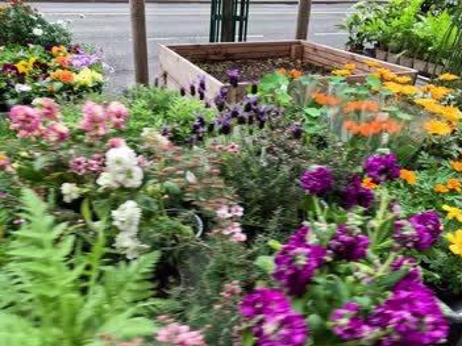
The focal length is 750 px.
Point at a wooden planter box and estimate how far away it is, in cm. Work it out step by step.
Position in the image: (252, 50)
Endpoints: (159, 61), (412, 69)
Size in the image = √((412 - 159)² + (69 - 61)²) = 253 px
True size ≈ 125.0 cm
Distance from the camera = focal length · true size / size in the image = 750 · 125.0 / 253 = 370.6 cm
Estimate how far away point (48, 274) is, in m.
1.700
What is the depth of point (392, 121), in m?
2.458
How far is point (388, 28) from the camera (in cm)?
425.0
